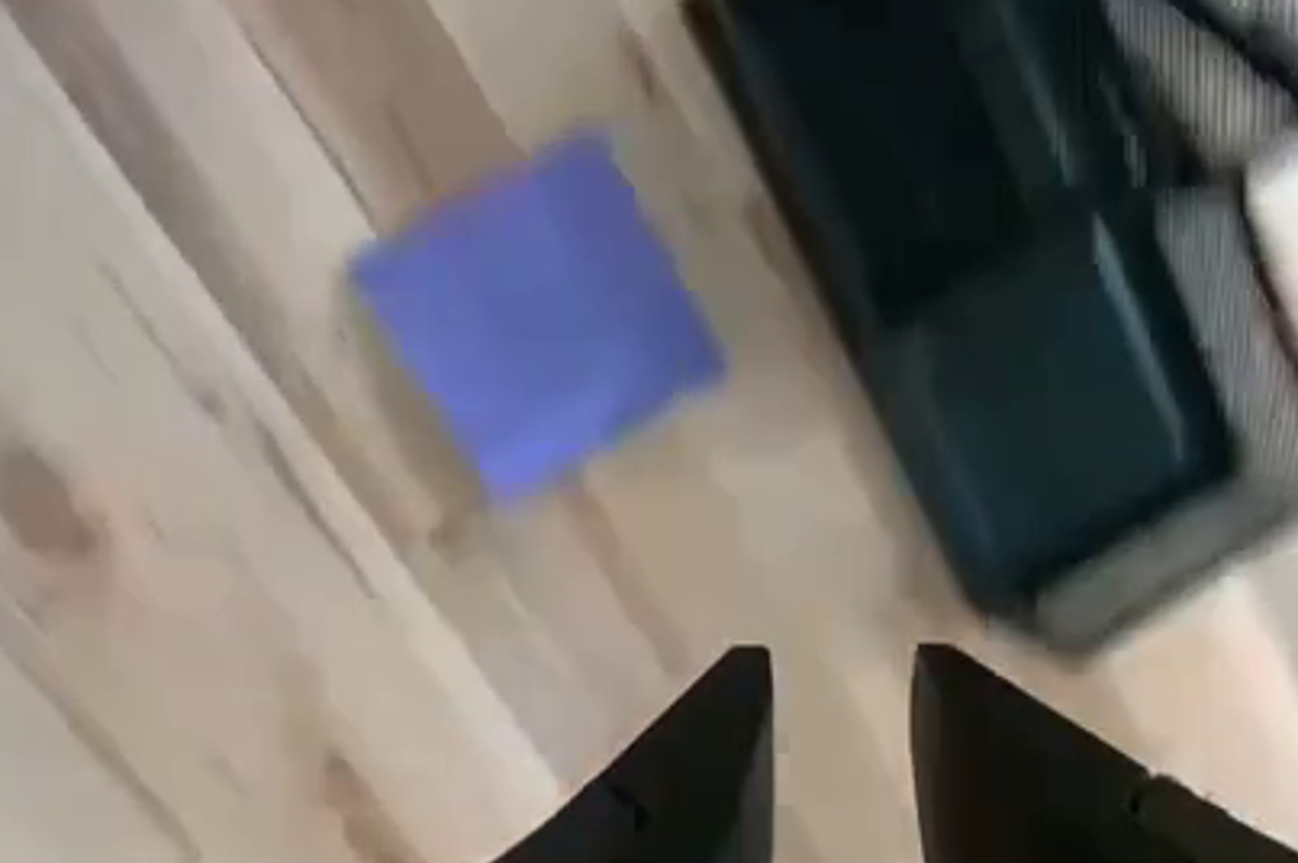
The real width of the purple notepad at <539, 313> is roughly 8 centimetres.
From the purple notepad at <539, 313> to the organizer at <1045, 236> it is 15 centimetres.
